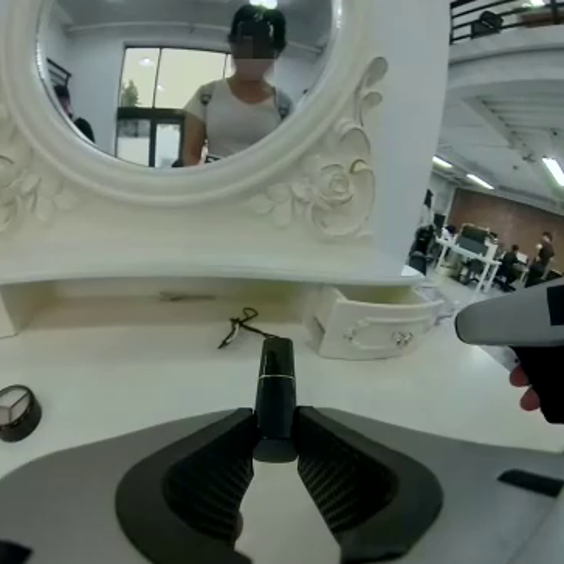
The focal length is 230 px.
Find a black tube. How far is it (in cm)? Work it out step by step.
Pixel: (275, 391)
Edge pixels: (256, 399), (295, 400)
Apparent size = √((295 - 256)² + (400 - 399)²) = 39 px
True size ≈ 1.9 cm
Distance from the camera = focal length · true size / apparent size = 230 · 1.9 / 39 = 11.2 cm
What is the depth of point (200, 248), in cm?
28.8
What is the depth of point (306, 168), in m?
0.324
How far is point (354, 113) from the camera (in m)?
0.301
